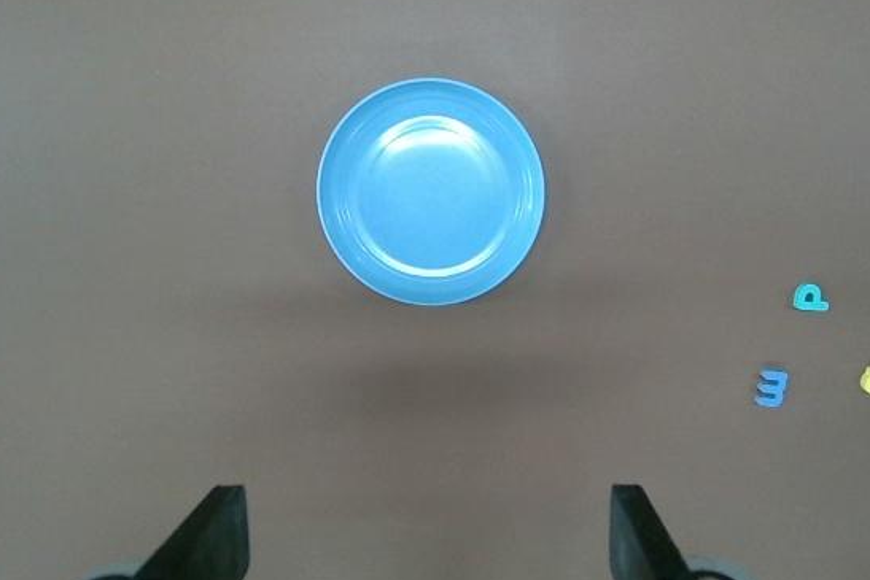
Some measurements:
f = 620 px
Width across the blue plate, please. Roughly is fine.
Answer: About 20 cm.
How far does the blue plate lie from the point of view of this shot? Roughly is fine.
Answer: About 55 cm.
